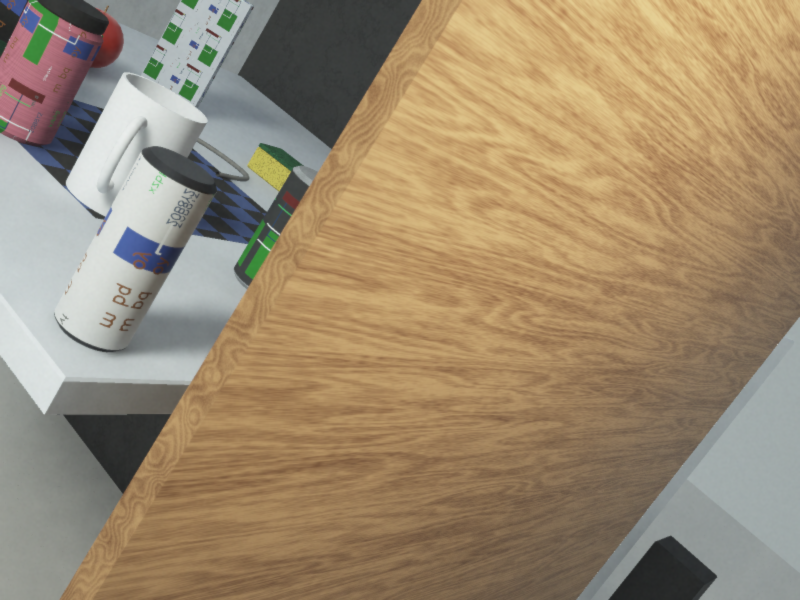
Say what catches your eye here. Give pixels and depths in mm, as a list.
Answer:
- box [196,45]: 1367 mm
- can [134,249]: 591 mm

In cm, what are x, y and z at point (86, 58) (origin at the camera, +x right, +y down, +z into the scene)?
(-29.1, -22.4, 86.7)

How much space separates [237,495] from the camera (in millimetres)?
561

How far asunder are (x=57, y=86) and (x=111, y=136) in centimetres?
9.2

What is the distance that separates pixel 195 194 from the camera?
0.587 meters

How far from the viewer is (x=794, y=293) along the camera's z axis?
4.158ft

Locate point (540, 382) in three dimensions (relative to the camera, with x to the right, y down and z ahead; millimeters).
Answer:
(120, 71, 800)

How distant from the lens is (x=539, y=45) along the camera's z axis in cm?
49.3

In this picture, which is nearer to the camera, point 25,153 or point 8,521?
point 25,153

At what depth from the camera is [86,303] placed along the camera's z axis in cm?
60.2

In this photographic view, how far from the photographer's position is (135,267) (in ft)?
1.954

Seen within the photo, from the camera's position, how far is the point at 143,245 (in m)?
0.591

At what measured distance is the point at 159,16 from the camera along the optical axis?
4.530 meters

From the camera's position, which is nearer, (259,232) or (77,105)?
(259,232)

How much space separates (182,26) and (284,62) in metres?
0.605

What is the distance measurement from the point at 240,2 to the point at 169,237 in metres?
0.854

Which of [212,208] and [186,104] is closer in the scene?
[186,104]

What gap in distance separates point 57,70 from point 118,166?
0.116 m
